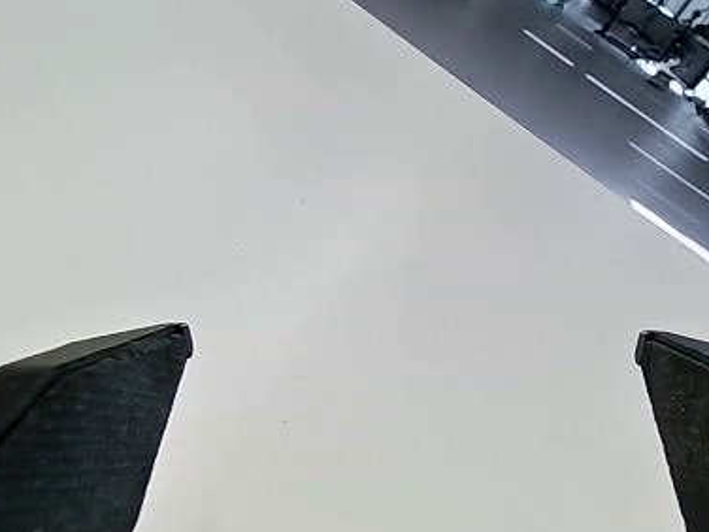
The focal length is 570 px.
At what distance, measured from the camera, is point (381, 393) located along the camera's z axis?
187 mm

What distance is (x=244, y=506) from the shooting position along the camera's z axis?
14.0 centimetres

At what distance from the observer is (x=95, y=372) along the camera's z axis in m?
0.08

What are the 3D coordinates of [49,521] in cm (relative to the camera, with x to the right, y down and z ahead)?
(-3.4, 2.9, 6.8)

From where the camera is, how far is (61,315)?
162 mm

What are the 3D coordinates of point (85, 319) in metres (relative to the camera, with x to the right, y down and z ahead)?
(-0.071, 0.015, 0.164)

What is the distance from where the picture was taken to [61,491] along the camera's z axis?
7.0 cm

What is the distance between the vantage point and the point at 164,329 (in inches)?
3.90

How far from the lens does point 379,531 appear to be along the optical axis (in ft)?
0.49

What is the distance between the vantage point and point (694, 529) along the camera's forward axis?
2.92 inches

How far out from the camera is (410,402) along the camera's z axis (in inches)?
7.40
